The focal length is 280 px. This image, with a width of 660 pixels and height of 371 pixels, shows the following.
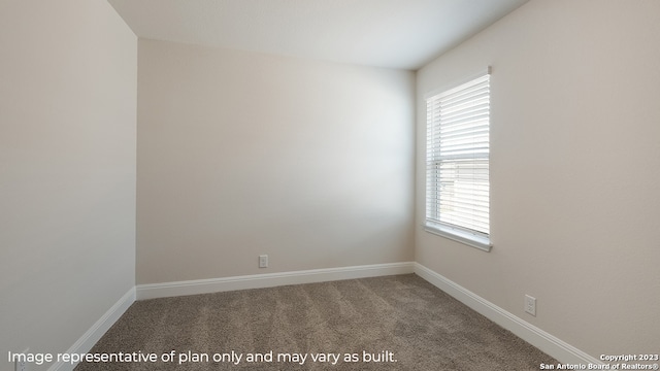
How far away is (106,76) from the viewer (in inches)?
82.4

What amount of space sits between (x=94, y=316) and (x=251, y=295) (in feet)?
3.93

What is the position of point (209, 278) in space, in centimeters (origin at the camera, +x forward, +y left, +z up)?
(284, 120, -93)

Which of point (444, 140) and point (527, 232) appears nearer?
point (527, 232)

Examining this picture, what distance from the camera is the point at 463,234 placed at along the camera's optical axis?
270 centimetres

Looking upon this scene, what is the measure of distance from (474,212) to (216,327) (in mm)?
2377

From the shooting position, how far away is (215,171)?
2.82 metres

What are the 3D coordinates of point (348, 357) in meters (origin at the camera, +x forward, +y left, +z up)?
(1.84, -0.12, -1.11)

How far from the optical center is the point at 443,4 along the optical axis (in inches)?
81.7

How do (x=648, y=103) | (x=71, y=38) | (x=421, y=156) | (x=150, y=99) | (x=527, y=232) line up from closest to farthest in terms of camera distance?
(x=648, y=103)
(x=71, y=38)
(x=527, y=232)
(x=150, y=99)
(x=421, y=156)

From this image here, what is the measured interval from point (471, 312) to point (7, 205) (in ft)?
10.1

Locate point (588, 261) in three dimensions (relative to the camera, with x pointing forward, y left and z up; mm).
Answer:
(1680, -1525, -447)

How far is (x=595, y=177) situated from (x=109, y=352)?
10.5ft

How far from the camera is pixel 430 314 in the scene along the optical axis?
241cm

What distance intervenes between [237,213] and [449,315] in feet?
7.11

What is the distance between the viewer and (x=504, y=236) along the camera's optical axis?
2230mm

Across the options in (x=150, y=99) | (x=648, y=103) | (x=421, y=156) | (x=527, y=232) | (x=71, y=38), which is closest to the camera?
(x=648, y=103)

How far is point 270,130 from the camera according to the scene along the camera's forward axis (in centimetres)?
296

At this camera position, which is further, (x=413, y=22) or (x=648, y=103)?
(x=413, y=22)

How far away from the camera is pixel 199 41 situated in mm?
2691

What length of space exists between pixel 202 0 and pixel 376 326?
9.04 ft

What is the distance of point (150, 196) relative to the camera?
266 cm

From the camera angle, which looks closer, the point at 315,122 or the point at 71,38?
the point at 71,38
